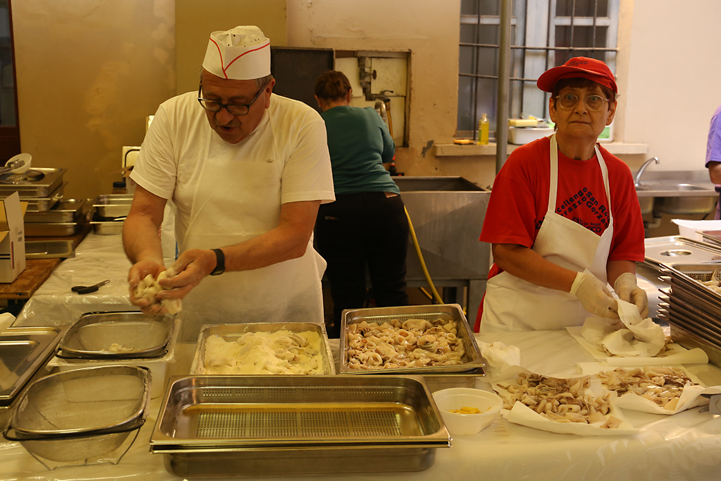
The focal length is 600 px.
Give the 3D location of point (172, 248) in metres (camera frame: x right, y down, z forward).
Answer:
(-1.03, 0.04, 3.32)

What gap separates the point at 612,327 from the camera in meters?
2.06

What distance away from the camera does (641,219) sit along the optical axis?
235 centimetres

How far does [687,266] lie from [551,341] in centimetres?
55

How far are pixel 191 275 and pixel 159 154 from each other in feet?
1.86

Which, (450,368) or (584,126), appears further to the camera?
(584,126)

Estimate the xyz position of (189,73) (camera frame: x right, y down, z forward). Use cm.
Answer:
(-137, -134, 486)

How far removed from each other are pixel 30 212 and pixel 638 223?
3.15m

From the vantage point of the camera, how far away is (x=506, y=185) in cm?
222

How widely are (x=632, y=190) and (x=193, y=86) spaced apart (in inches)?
144

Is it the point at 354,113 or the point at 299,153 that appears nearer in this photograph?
the point at 299,153

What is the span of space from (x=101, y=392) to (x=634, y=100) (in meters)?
5.39

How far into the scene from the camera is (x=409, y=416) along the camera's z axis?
1477 millimetres

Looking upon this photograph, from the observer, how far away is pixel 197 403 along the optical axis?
1.50 metres

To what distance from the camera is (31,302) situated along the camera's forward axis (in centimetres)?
281

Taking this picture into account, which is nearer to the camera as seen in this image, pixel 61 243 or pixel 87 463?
pixel 87 463

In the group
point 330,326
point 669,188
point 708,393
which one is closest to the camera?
point 708,393

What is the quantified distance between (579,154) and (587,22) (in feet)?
13.1

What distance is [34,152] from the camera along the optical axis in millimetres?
4928

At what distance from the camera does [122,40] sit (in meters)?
4.86

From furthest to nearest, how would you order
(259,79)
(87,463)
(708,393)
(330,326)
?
(330,326), (259,79), (708,393), (87,463)

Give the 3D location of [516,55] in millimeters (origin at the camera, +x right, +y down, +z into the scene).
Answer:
(1458, -1733, 5596)

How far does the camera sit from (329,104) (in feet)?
12.8
